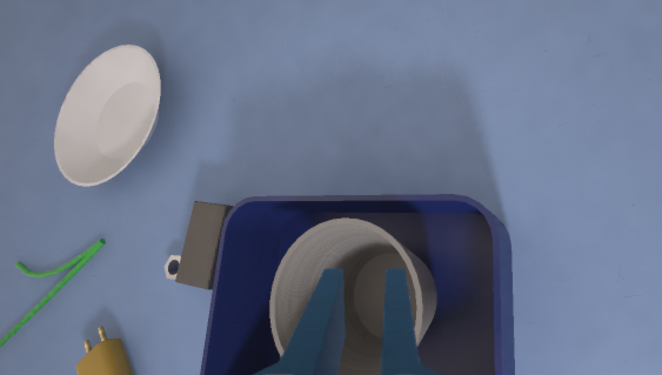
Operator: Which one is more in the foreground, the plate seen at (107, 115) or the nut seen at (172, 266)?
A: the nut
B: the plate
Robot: A: the nut
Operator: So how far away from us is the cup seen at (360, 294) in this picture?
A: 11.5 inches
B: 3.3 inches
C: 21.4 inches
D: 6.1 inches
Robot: A: 11.5 inches
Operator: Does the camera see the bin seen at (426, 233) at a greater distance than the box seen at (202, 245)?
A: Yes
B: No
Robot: B: No
